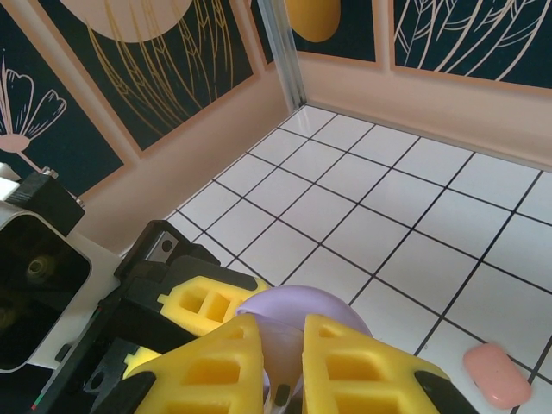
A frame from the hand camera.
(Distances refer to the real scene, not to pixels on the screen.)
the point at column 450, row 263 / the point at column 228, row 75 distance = 22.4 inches
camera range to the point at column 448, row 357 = 15.2 inches
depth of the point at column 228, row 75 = 29.0 inches
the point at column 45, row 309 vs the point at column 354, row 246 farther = the point at column 354, row 246
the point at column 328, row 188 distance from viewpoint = 24.5 inches
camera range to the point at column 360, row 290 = 18.6 inches
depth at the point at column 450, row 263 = 18.2 inches
